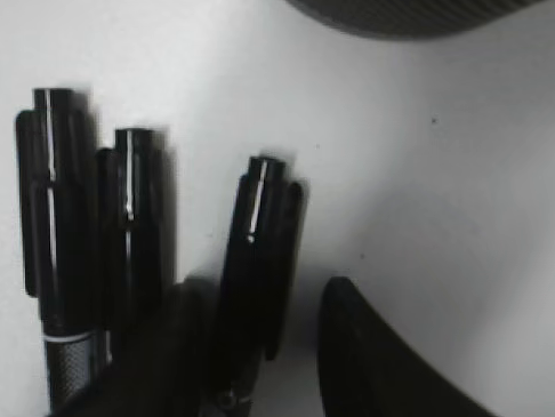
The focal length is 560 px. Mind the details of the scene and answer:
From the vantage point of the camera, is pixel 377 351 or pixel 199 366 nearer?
pixel 377 351

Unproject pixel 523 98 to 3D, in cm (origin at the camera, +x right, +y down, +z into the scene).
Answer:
(4.4, -2.0, 10.2)

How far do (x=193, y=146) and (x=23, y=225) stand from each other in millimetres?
34

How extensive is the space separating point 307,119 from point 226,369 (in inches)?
2.00

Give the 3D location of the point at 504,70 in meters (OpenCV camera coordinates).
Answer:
(0.041, -0.025, 0.103)

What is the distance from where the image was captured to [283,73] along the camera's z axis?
102 millimetres

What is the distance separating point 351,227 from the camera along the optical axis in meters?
0.11

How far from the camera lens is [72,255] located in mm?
99

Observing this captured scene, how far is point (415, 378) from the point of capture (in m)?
0.08

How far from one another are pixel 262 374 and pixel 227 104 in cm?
5.5

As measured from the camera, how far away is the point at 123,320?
0.343ft

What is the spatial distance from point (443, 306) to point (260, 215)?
0.04 meters

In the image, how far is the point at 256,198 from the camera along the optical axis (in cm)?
10.4

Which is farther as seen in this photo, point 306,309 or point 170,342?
point 306,309

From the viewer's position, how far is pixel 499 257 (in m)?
0.11

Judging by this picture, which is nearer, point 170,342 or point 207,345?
point 170,342

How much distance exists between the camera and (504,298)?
0.11m

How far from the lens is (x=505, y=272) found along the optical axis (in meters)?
0.11

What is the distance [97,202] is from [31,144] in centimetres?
1.5

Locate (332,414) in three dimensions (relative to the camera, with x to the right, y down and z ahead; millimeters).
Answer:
(11, 40, 108)
